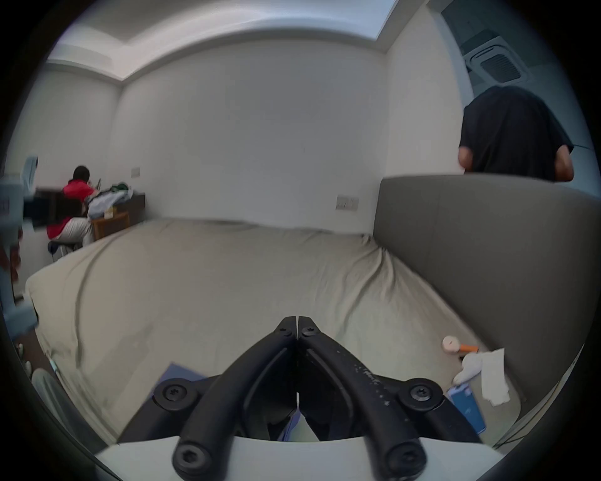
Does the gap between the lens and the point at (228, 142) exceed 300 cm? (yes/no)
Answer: No
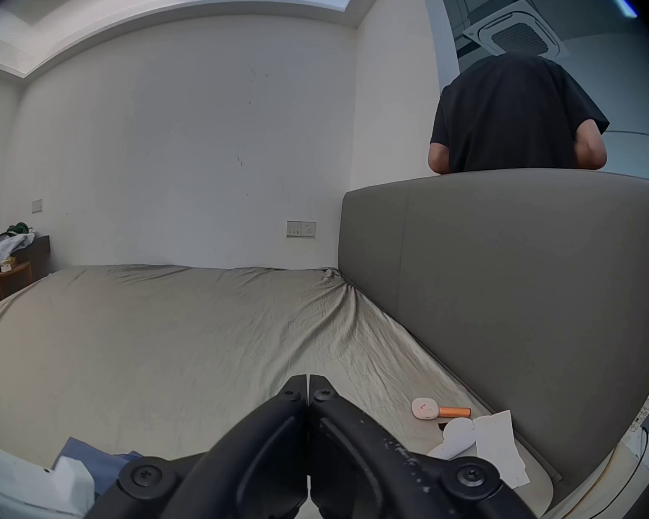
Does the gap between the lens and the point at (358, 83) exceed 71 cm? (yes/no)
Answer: Yes
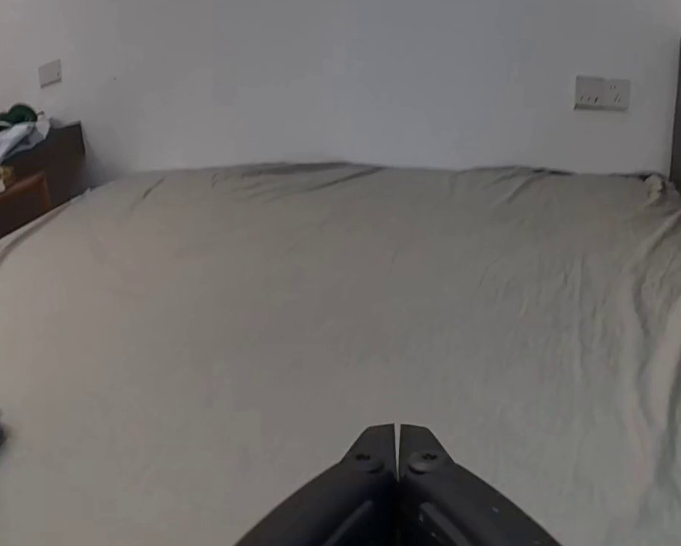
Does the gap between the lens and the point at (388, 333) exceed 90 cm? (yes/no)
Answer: No
